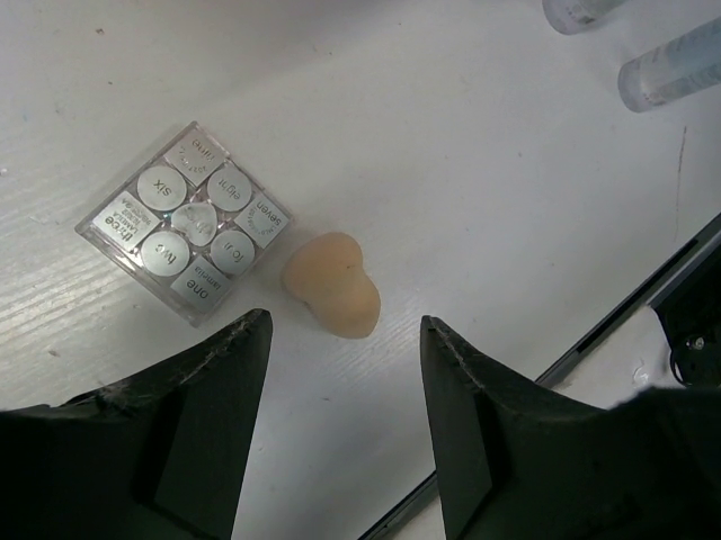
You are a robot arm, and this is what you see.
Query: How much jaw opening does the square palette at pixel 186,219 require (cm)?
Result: 6.8
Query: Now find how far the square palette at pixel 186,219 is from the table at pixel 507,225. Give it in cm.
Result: 19.5
